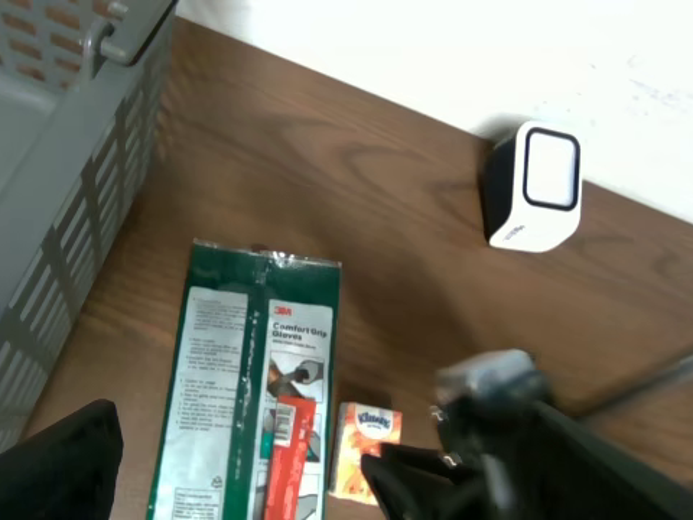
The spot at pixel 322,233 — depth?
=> Roughly 0.473 m from the viewpoint.
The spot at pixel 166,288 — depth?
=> Roughly 0.399 m from the viewpoint.
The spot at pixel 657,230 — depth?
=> Roughly 0.658 m from the viewpoint.
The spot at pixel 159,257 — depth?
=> Roughly 0.406 m from the viewpoint.
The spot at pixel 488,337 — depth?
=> Roughly 0.500 m from the viewpoint.
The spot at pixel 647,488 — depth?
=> Roughly 0.064 m from the viewpoint.
